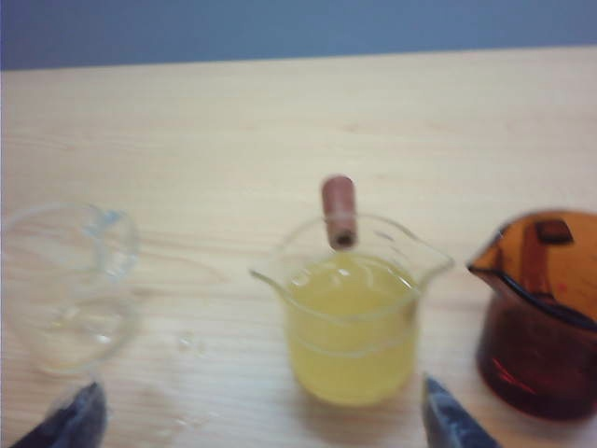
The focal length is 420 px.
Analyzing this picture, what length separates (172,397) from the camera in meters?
0.183

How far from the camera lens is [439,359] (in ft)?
0.608

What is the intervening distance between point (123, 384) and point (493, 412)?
156 millimetres

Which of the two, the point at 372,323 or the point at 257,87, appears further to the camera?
the point at 257,87

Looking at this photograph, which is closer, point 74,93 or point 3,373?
point 3,373

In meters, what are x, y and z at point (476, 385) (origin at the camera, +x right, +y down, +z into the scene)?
(0.070, 0.067, 0.174)

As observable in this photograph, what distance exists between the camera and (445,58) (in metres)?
0.485

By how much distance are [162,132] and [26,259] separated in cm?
17.7

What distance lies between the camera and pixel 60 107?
47.8cm

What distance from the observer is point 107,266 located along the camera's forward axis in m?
0.256

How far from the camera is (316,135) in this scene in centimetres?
36.6

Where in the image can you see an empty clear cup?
[65, 280]

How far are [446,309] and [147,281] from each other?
0.531ft

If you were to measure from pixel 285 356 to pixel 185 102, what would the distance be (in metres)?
0.346

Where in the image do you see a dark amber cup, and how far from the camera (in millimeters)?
[540, 316], 130 millimeters

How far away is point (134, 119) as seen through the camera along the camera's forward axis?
0.430 metres

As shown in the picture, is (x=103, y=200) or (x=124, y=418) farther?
(x=103, y=200)

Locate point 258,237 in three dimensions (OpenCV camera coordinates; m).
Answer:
(-0.028, 0.009, 0.264)

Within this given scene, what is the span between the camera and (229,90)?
0.472 meters
